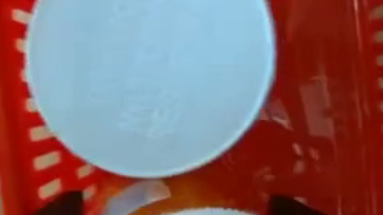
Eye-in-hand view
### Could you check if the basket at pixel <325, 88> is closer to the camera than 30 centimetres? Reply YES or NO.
YES

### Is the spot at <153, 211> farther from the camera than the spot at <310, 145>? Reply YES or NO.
NO

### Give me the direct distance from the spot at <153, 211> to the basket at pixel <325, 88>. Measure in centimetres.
roughly 9.2 centimetres

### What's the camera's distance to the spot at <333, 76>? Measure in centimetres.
roughly 15.0 centimetres

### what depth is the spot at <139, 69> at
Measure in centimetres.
roughly 7.8 centimetres

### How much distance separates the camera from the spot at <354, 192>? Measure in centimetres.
roughly 15.1 centimetres

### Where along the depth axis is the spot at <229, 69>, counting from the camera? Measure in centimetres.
roughly 8.0 centimetres

